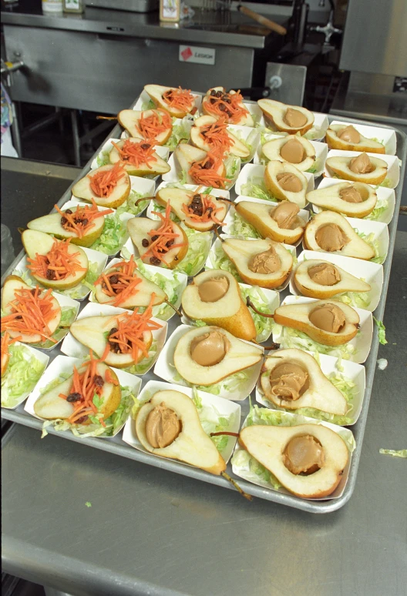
Next: overall length of the pear half at (274, 457). Use m. Just the number.
Answer:
0.104
The white paper food tray at (206, 402): how wide in m? Just the number.
Answer:
0.078
Tell me how wide the pear half at (274, 457) is. Use m. Just the number.
Answer:
0.065
Camera distance of the white paper food tray at (206, 402) in m? Just the number.
Answer:
0.820
Which object lies further away from the lens, the pear half at (274, 457) or the wooden handle at (263, 20)?
Answer:
wooden handle
